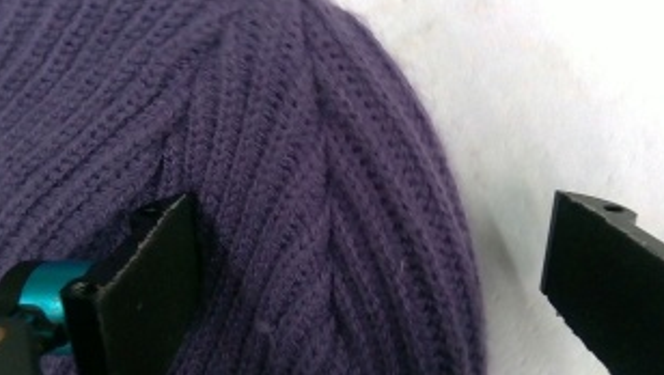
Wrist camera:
**Question:** How far is the purple knit at (190, 104) from me, looking through this camera in inches?
**Answer:** About 3.6 inches

**Question:** Tell me how far into the scene the point at (402, 227) sits, measured from the camera. (Unit: inches)
**Answer:** About 3.5 inches

**Question:** Give the depth of the point at (656, 231) relative to the camera. (Unit: inches)
**Answer:** About 4.2 inches

**Question:** In this picture, how far from the camera is the point at (175, 145) in inches?
**Answer:** About 3.6 inches

**Question:** How far back from the lens is the point at (22, 52) in inches?
**Answer:** About 3.7 inches

**Question:** From where this photo was taken, how far away is the point at (632, 93) in inches?
**Answer:** About 4.3 inches

**Question:** Range to the point at (95, 95) in inches?
**Answer:** About 3.7 inches

**Question:** Please tell me the depth of the point at (483, 143) as seen from the camera. (Unit: inches)
**Answer:** About 4.2 inches

